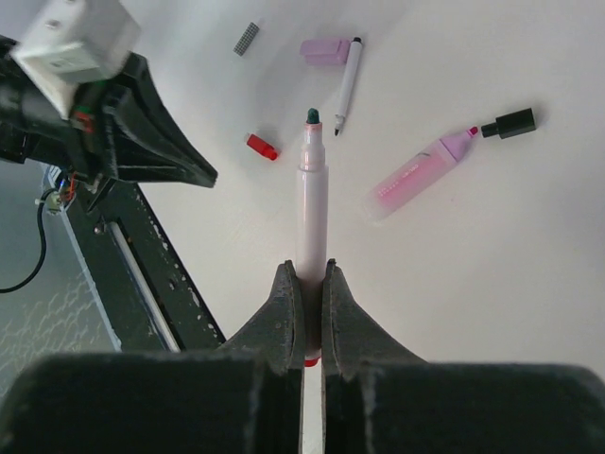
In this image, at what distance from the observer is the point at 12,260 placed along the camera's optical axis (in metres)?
0.630

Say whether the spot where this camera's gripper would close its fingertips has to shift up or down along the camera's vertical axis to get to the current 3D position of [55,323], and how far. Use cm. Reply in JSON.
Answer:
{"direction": "down", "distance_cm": 10.8}

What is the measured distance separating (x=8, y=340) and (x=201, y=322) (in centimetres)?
38.2

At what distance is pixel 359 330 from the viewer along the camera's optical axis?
0.088 metres

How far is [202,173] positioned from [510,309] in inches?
10.11

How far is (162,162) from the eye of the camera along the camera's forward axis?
0.333 m

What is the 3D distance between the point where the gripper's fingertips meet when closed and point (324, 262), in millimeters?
29

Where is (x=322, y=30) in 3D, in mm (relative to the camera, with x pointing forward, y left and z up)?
(383, -19, 185)

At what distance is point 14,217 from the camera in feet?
2.139

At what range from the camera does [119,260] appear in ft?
1.587

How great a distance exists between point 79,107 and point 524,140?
0.952ft

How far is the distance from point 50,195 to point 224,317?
14.88 inches

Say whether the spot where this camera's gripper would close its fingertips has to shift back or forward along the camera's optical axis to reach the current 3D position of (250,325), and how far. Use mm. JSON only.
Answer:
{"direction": "back", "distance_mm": 57}

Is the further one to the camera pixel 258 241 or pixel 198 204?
pixel 198 204

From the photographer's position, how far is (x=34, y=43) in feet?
0.708

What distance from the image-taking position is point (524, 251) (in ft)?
0.855

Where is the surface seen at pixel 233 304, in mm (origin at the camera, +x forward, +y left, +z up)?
(387, 65, -72)

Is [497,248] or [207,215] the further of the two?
[207,215]

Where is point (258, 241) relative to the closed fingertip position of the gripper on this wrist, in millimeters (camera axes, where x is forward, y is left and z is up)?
(233, 45, 3)

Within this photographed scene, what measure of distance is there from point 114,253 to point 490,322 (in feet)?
1.362

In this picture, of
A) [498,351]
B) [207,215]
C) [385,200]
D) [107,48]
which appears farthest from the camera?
[207,215]

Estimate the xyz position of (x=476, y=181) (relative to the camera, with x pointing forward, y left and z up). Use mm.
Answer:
(284, -124, 33)

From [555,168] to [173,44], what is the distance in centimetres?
44.9

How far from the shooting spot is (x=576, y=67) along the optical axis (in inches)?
10.27

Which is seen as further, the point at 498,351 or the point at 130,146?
the point at 130,146

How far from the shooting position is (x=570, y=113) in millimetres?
258

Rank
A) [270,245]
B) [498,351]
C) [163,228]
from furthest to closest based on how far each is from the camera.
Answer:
1. [163,228]
2. [270,245]
3. [498,351]
